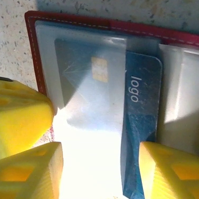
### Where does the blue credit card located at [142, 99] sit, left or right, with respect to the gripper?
right

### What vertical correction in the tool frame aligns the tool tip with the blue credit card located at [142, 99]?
1.0 inches up

